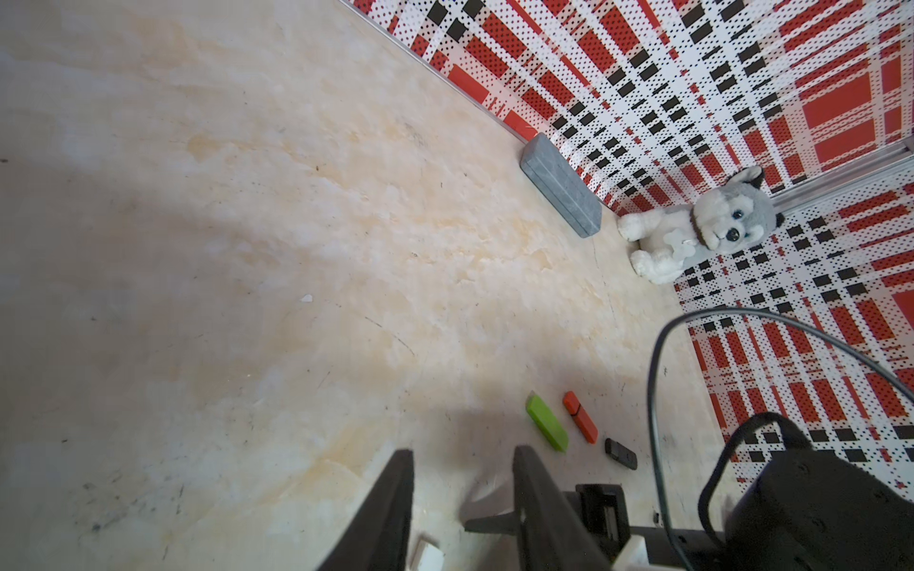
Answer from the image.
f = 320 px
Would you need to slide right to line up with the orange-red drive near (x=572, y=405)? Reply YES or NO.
YES
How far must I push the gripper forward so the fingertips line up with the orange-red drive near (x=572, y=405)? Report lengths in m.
0.194 m
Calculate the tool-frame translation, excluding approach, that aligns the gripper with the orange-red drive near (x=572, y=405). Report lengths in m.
0.121 m right and 0.183 m down
